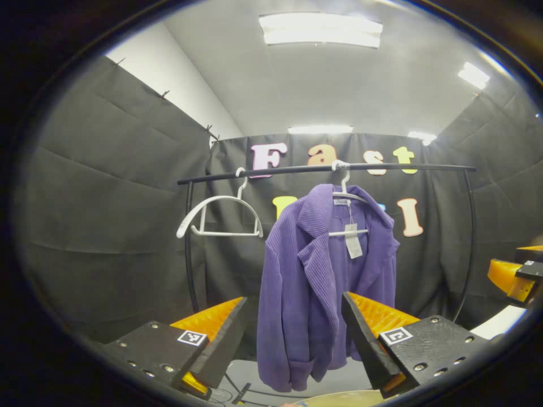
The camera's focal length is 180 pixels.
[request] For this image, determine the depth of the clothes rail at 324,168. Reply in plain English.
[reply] I'd say 42.8cm.
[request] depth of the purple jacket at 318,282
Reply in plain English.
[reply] Estimated at 25.0cm.
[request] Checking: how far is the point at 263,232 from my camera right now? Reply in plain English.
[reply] Maybe 112.4cm.
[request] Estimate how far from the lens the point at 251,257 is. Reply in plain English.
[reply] Depth: 102.8cm.
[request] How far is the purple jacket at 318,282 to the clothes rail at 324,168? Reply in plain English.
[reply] Best guess: 30.4cm.
